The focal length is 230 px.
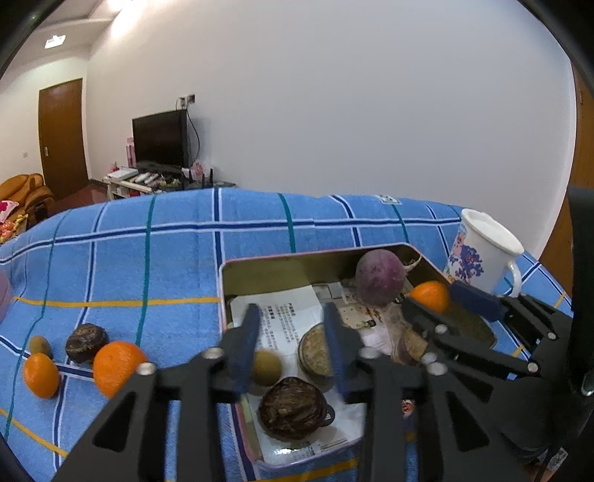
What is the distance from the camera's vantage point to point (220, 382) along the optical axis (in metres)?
0.067

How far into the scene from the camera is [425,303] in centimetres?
15.6

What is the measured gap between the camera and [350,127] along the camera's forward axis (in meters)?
0.978

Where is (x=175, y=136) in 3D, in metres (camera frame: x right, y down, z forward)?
(-0.819, -0.834, 1.302)

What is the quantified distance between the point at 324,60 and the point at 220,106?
28.68 inches

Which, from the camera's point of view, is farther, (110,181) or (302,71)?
(110,181)

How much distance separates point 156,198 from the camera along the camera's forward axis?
0.228 metres

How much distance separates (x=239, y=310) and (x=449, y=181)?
113.9 centimetres

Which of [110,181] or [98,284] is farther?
[110,181]

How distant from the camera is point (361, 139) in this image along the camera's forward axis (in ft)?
3.233

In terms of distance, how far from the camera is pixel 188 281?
8.04 inches

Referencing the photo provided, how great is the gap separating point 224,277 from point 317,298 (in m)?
0.089

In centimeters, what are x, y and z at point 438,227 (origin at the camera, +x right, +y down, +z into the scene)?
(22.4, -4.0, 29.1)

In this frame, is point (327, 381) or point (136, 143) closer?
point (327, 381)

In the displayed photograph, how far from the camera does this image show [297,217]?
24.7 cm

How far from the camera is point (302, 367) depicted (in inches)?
5.60

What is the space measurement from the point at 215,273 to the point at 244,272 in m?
0.048

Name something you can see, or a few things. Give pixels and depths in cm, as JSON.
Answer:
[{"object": "dark brown fruit", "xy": [291, 408], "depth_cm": 10.5}, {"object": "small kiwi", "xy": [266, 367], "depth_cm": 12.8}, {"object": "blue cloth", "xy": [149, 260], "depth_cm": 20.0}]
